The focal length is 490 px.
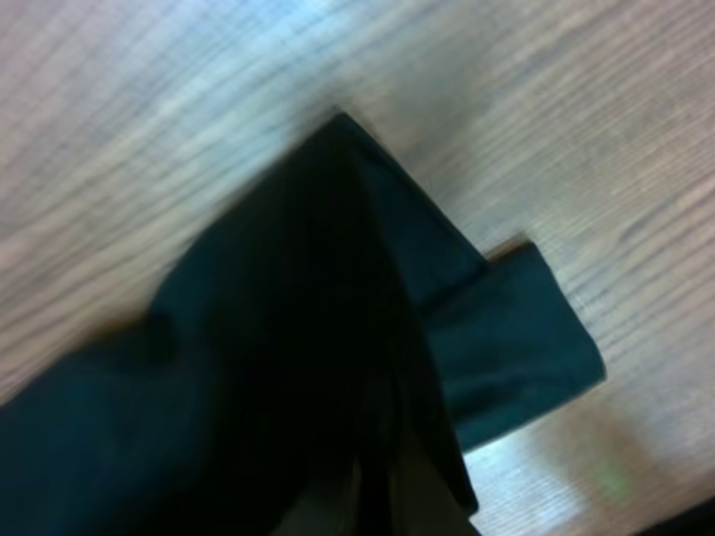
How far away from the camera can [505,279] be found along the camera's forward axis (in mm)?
234

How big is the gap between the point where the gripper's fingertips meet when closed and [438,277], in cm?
14.7

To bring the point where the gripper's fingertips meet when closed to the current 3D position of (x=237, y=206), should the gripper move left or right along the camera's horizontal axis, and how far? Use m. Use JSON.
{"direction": "left", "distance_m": 0.056}

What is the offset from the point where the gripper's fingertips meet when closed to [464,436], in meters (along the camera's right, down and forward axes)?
(0.055, 0.057, 0.166)

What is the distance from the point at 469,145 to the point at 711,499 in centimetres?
27.3

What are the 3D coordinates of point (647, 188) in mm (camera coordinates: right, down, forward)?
(136, -37, 221)

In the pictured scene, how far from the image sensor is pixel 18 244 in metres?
0.223

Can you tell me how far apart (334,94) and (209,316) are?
0.394 ft

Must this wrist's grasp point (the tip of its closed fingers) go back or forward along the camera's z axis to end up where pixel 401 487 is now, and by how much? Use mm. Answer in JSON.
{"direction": "back", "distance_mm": 31}

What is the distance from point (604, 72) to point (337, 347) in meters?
0.172

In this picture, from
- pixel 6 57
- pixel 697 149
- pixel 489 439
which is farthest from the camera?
pixel 489 439

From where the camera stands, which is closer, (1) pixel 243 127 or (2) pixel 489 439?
(1) pixel 243 127

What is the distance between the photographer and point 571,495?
0.293m

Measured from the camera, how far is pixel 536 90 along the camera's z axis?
20.3 cm

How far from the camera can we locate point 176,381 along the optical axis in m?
0.250

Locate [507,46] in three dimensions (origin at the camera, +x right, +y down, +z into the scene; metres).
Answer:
(0.062, -0.091, 0.196)

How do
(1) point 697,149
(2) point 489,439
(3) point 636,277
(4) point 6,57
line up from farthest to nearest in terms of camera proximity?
(2) point 489,439
(3) point 636,277
(1) point 697,149
(4) point 6,57

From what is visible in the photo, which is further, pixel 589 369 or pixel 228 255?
pixel 589 369

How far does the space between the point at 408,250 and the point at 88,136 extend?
0.483ft

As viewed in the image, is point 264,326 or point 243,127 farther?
point 264,326

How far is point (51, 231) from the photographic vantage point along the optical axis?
0.221 m

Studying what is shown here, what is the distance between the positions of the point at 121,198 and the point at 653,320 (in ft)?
0.880

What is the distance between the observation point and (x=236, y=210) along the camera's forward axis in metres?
0.219

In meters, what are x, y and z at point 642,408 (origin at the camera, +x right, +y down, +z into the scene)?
(0.163, 0.081, 0.270)

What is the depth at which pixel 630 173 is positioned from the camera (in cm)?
21.8

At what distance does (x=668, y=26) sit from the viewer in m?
0.195

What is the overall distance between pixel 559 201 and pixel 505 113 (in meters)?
0.049
